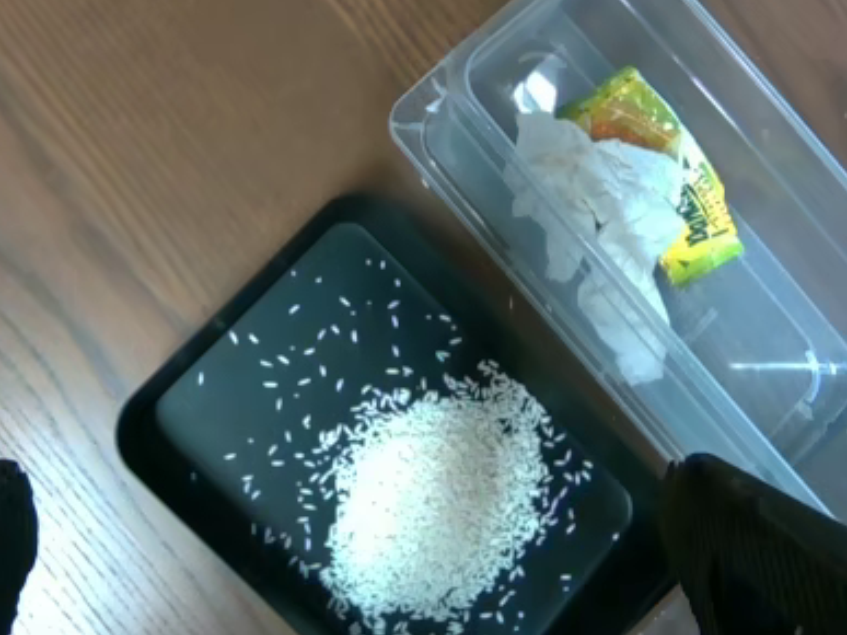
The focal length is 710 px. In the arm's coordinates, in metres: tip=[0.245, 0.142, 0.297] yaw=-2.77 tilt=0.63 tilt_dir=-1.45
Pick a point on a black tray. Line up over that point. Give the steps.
Black tray: at (200, 417)
Going straight down, the gripper lands at: (241, 387)
Gap right in the image ≈ -0.022 m
Gap up in the image ≈ -0.016 m
Image right, in the arm's axes = (cos(yaw), sin(yaw)) = (cos(-2.77), sin(-2.77)) = (-0.932, -0.363)
Image up, in the arm's axes = (-sin(yaw), cos(yaw)) = (0.363, -0.932)
Move = gap right * image right + gap up * image up = -0.022 * (-0.932, -0.363) + (-0.016) * (0.363, -0.932) = (0.015, 0.023) m
Target = tip + move = (0.245, 0.142) + (0.015, 0.023) = (0.260, 0.165) m
Distance to move = sqrt(0.015^2 + 0.023^2) = 0.027 m
Already lined up (within 0.02 m)? 0.027 >= 0.02, so no
